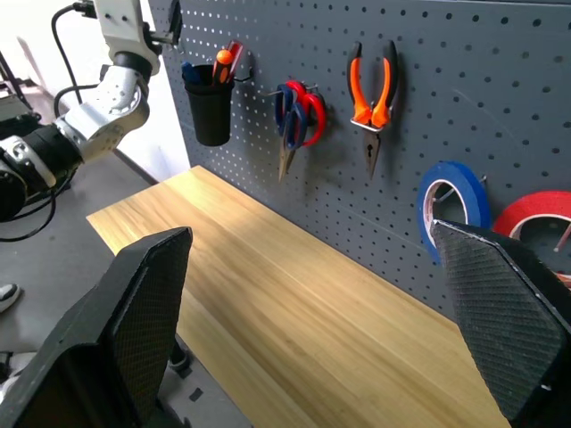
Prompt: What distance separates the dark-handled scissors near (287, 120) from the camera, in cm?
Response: 47.7 cm

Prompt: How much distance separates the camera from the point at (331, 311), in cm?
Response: 52.2 cm

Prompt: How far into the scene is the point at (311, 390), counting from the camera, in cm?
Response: 43.2 cm

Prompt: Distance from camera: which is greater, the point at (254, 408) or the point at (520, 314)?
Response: the point at (254, 408)

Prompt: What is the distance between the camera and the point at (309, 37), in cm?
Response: 45.6 cm

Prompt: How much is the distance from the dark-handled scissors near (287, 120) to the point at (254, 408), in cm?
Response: 36.9 cm

